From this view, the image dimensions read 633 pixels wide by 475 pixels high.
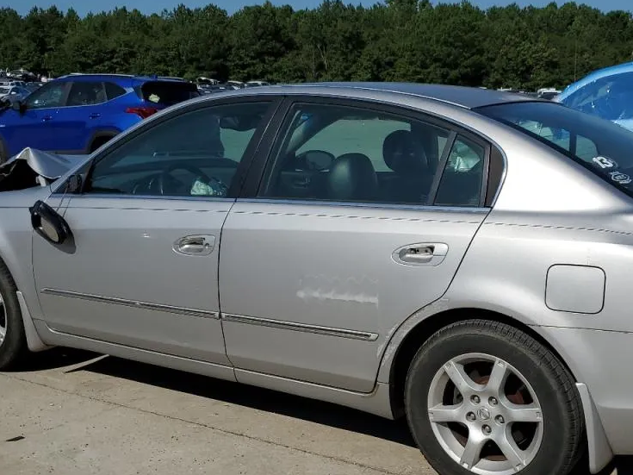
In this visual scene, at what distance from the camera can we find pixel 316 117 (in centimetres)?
420

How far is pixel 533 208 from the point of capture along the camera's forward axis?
3.44 m

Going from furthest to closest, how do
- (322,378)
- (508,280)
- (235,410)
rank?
(235,410)
(322,378)
(508,280)

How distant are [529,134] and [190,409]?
217 cm

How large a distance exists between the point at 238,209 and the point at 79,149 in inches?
441

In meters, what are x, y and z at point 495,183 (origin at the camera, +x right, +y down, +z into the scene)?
(0.68, -0.21, 3.58)

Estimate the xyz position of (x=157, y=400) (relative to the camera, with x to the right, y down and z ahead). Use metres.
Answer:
(-0.80, 0.82, 4.85)

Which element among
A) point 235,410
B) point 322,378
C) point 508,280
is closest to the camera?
point 508,280

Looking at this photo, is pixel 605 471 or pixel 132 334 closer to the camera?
pixel 605 471

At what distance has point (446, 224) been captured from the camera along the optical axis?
3.57m

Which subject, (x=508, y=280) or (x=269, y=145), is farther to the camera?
(x=269, y=145)

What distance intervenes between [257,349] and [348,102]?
113 centimetres

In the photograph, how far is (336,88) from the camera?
425cm

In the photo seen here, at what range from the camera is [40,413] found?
185 inches

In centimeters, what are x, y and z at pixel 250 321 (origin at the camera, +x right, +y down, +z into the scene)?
(-28, 36, 410)

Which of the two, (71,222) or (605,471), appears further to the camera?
(71,222)

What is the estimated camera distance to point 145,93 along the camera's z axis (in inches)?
581

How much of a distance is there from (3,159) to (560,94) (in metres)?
9.43

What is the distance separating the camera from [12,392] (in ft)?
16.4

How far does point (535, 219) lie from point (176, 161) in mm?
1979

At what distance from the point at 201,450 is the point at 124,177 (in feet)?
4.66

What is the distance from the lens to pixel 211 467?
399 centimetres

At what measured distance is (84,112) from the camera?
48.8ft
